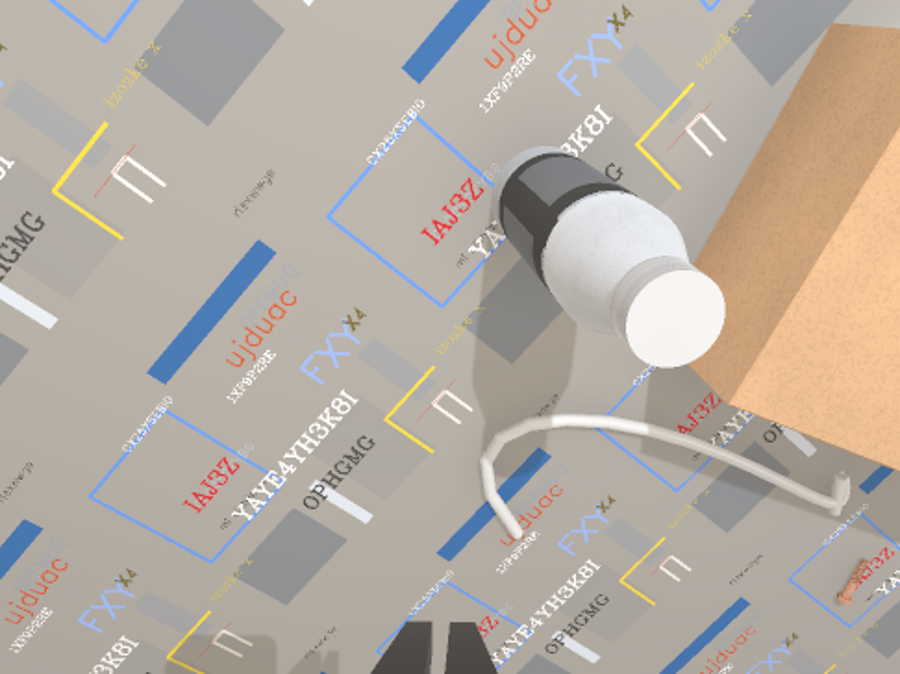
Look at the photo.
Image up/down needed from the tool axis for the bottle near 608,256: up
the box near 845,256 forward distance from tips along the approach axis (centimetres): 17.0
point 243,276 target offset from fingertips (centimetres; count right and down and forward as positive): (-9.7, -3.4, 19.9)
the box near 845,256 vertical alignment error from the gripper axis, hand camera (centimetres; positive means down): -4.9
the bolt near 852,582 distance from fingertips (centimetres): 40.7
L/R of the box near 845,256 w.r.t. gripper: right
